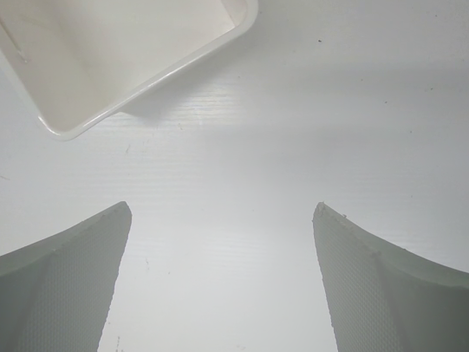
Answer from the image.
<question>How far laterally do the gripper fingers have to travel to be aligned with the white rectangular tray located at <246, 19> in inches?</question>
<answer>The left-right offset of the white rectangular tray located at <246, 19> with respect to the end effector is 0.5 inches to the right.</answer>
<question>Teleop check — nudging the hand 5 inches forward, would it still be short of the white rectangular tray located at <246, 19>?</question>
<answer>no</answer>
